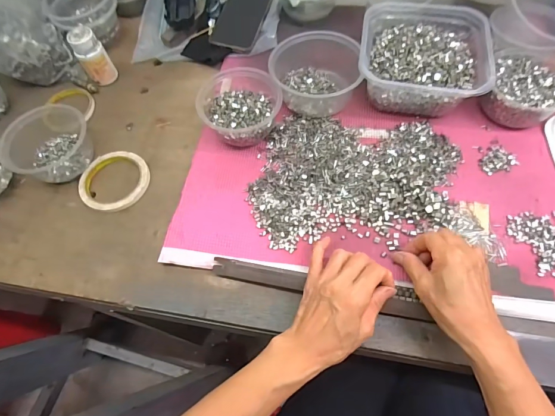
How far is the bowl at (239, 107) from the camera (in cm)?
49.5
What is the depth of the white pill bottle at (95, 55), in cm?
56.7
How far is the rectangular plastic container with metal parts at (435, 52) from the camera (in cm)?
51.1
